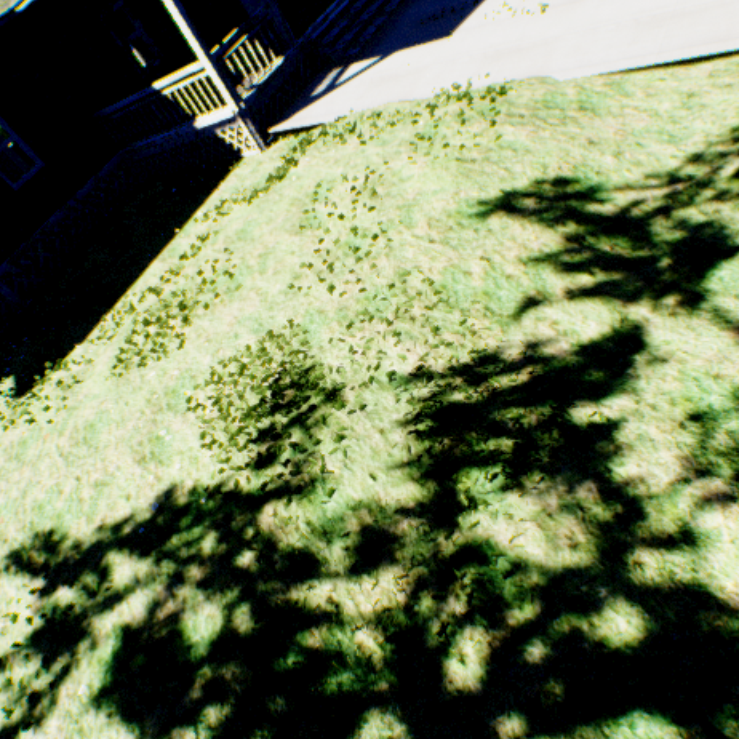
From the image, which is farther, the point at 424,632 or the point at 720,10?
the point at 720,10

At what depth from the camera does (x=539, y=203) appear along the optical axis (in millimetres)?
6277

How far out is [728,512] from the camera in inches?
148

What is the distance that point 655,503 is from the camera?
3.97 meters

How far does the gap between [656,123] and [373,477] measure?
5973 mm

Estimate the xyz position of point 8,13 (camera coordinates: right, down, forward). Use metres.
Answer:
(-7.57, -7.42, 10.79)

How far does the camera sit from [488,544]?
4222 millimetres

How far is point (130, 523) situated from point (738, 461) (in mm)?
5700

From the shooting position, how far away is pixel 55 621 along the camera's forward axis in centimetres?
499

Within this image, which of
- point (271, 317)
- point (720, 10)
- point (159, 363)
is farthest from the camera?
point (720, 10)

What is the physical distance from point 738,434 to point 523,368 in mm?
1761

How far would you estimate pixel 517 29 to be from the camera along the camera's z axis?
1006 centimetres

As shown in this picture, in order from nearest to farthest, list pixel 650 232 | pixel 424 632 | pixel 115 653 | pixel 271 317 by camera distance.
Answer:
pixel 424 632 → pixel 115 653 → pixel 650 232 → pixel 271 317

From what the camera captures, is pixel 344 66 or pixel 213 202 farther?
pixel 344 66

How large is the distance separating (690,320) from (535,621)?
10.2 ft

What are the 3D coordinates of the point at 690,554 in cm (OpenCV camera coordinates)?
(227, 132, 367)

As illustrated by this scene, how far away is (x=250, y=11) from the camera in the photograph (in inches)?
684

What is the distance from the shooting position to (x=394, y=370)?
17.3 ft

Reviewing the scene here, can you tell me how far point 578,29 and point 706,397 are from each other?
7.70 m

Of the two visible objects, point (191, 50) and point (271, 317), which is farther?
point (191, 50)

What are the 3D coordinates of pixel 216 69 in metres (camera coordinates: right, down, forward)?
(-3.15, -6.11, 10.67)

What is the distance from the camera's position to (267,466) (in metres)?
5.17

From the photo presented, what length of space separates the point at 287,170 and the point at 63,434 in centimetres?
597
